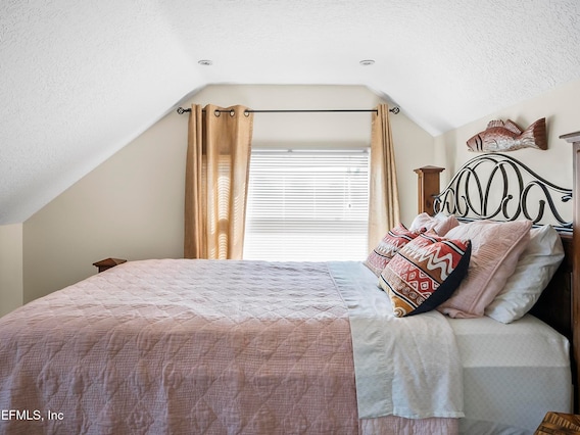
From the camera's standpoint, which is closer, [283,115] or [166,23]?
[166,23]

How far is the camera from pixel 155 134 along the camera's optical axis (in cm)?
373

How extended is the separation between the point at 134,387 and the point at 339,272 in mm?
1445

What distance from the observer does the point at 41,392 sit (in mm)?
1347

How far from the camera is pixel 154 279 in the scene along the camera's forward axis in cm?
232

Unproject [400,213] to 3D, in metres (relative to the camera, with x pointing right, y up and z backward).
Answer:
(1.01, 0.03, -3.78)

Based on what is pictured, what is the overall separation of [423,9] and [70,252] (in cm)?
343

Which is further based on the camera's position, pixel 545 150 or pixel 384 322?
pixel 545 150

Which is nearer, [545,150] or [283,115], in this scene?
[545,150]

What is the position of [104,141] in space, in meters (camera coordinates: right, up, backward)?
(-1.48, 0.61, -3.23)

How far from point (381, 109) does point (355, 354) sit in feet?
9.07

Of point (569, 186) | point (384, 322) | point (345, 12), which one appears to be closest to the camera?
point (384, 322)

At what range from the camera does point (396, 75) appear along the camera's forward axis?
3122mm

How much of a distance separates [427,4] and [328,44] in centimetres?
82

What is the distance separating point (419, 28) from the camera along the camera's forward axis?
2.31 meters

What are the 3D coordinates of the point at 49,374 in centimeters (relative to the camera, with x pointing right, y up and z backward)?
(-81, -53, -136)

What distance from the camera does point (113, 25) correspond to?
2.05 metres

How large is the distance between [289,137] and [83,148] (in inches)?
68.3

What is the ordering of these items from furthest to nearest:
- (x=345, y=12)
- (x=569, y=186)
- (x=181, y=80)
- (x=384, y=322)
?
(x=181, y=80) > (x=345, y=12) > (x=569, y=186) > (x=384, y=322)

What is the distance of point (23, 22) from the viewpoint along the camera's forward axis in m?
1.63

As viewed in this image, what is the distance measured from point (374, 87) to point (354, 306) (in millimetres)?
2527

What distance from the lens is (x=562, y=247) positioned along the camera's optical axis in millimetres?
1591

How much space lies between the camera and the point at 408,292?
1.64 meters
